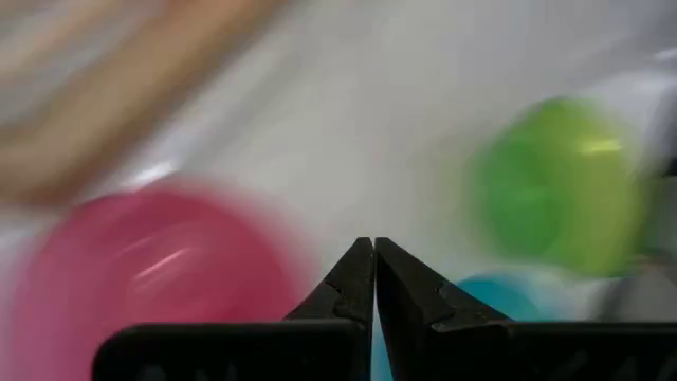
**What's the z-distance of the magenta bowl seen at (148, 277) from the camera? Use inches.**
7.0 in

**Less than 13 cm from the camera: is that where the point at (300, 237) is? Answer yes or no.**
no

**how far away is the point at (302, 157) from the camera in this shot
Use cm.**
21.6 cm

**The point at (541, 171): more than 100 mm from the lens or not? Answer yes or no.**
yes

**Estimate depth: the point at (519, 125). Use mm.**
277 mm

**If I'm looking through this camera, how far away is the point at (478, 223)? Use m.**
0.253 m

